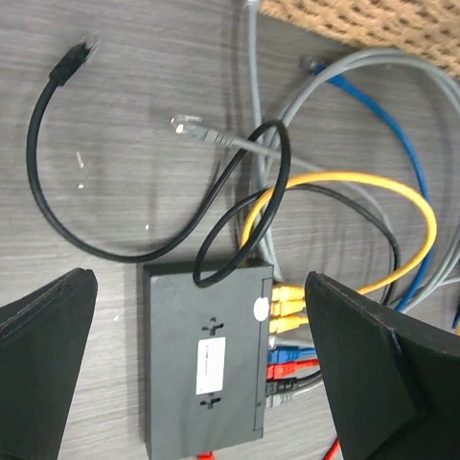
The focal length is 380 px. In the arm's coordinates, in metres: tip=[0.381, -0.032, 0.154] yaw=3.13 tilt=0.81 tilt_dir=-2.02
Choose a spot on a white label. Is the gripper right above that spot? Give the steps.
White label: pixel (212, 349)
Going straight down, the gripper lands at: (122, 229)
Gap right in the image ≈ 0.061 m
Gap up in the image ≈ -0.093 m
Image right, in the arm's axes = (cos(yaw), sin(yaw)) = (cos(3.13), sin(3.13)) = (-1.000, 0.012)
Image up, in the arm's axes = (-sin(yaw), cos(yaw)) = (-0.012, -1.000)
Move = gap right × image right + gap up × image up = 0.061 × (-1.000, 0.012) + (-0.093) × (-0.012, -1.000) = (-0.060, 0.094) m
Goal = tip + move = (0.381, -0.032) + (-0.060, 0.094) = (0.321, 0.062) m
Distance to move = √((-0.060)² + 0.094²) = 0.112 m
Lined up (within 0.02 m)? 0.112 ≥ 0.02, so no
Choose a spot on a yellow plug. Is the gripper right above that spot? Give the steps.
Yellow plug: pixel (287, 323)
Going straight down, the gripper lands at: (122, 229)
Gap right in the image ≈ 0.133 m
Gap up in the image ≈ -0.085 m
Image right, in the arm's axes = (cos(yaw), sin(yaw)) = (cos(3.13), sin(3.13)) = (-1.000, 0.012)
Image up, in the arm's axes = (-sin(yaw), cos(yaw)) = (-0.012, -1.000)
Move = gap right × image right + gap up × image up = 0.133 × (-1.000, 0.012) + (-0.085) × (-0.012, -1.000) = (-0.132, 0.087) m
Goal = tip + move = (0.381, -0.032) + (-0.132, 0.087) = (0.249, 0.055) m
Distance to move = √((-0.132)² + 0.087²) = 0.158 m
Lined up (within 0.02 m)? 0.158 ≥ 0.02, so no
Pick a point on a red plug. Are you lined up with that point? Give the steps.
Red plug: pixel (276, 371)
Going straight down, the gripper lands at: (122, 229)
Gap right in the image ≈ 0.124 m
Gap up in the image ≈ -0.129 m
Image right, in the arm's axes = (cos(yaw), sin(yaw)) = (cos(3.13), sin(3.13)) = (-1.000, 0.012)
Image up, in the arm's axes = (-sin(yaw), cos(yaw)) = (-0.012, -1.000)
Move = gap right × image right + gap up × image up = 0.124 × (-1.000, 0.012) + (-0.129) × (-0.012, -1.000) = (-0.122, 0.130) m
Goal = tip + move = (0.381, -0.032) + (-0.122, 0.130) = (0.259, 0.098) m
Distance to move = √((-0.122)² + 0.130²) = 0.178 m
Lined up (within 0.02 m)? 0.178 ≥ 0.02, so no
